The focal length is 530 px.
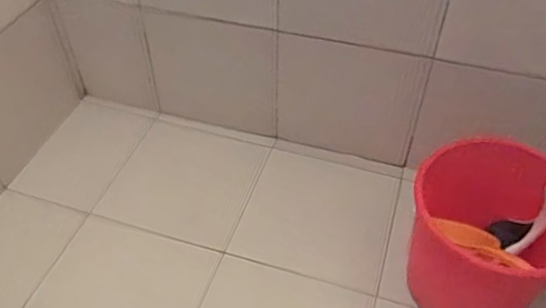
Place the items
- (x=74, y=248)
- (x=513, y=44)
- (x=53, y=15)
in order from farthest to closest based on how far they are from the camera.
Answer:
(x=53, y=15), (x=74, y=248), (x=513, y=44)

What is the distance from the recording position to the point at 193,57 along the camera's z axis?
120.6 centimetres

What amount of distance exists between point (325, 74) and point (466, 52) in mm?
290

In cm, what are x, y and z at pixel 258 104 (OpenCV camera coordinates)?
(-3.3, -11.7, 123.8)

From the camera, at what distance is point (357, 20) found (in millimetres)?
1005

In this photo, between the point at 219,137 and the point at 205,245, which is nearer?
the point at 205,245

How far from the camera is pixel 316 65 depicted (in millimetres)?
1117

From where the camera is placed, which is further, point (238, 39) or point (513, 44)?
point (238, 39)

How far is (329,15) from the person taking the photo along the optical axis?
40.63 inches

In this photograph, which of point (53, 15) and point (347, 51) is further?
point (53, 15)

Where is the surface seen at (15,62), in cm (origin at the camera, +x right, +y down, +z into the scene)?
(-58.9, -20.9, 121.6)

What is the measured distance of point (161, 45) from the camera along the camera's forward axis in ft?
3.956

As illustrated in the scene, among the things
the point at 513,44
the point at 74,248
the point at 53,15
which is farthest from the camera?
the point at 53,15

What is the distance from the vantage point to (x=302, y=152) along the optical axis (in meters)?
1.270

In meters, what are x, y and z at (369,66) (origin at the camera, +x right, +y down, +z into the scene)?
(0.194, -0.176, 1.067)

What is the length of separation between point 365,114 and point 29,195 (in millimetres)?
739

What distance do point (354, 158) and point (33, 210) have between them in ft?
2.306

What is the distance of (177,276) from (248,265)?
0.460 feet

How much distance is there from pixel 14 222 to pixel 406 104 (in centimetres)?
83.4

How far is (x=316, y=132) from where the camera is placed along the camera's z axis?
4.090 ft

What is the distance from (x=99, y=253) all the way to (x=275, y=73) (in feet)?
1.717

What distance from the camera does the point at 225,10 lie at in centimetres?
109.7

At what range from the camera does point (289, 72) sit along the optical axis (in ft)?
3.776
